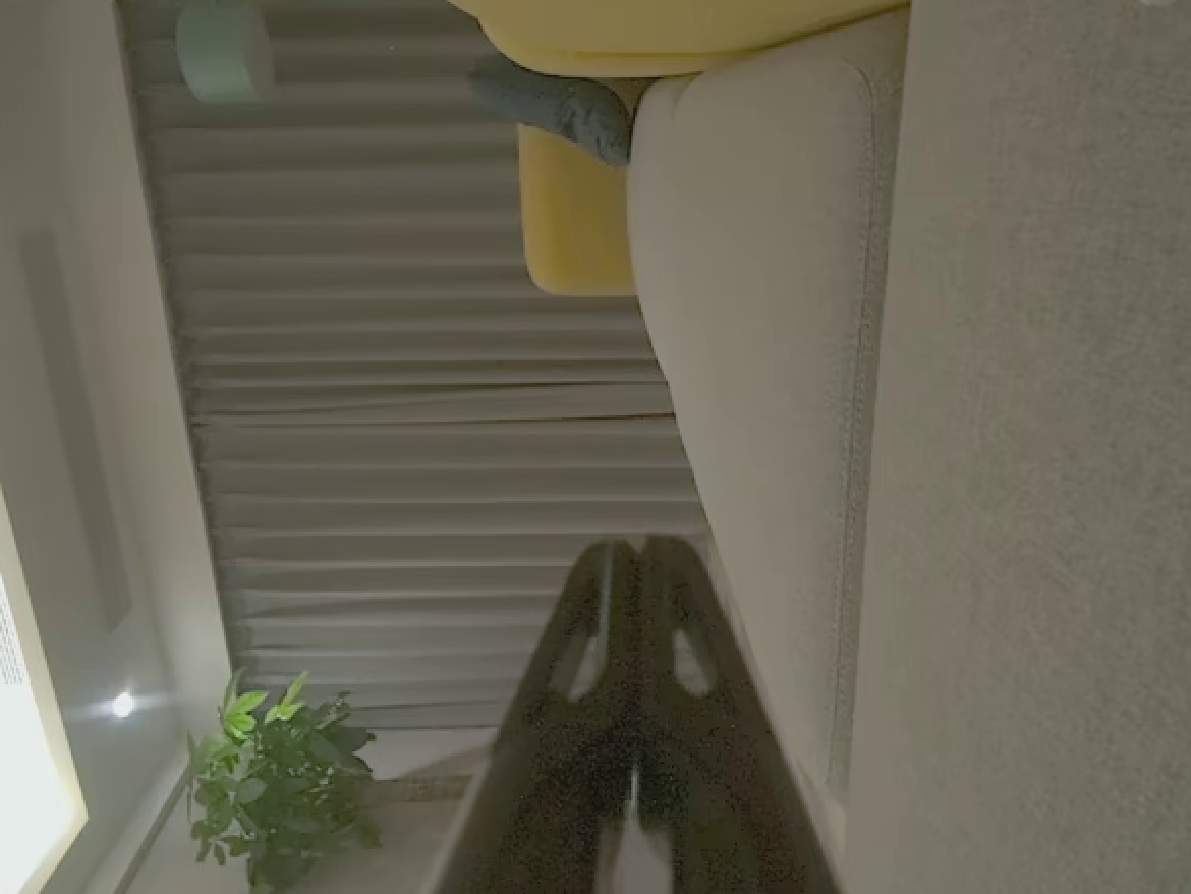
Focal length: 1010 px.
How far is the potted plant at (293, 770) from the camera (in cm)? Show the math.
Physical size ≈ 66.7 cm
Edges: (198, 846), (351, 726)
Size in pixels = √((351 − 198)² + (846 − 726)²) = 194 px
Depth = focal length × physical size ÷ size in pixels = 1010 × 66.7 ÷ 194 = 347.3 cm
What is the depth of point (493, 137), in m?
3.570
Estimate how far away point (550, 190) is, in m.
2.733
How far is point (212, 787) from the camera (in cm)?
356.5
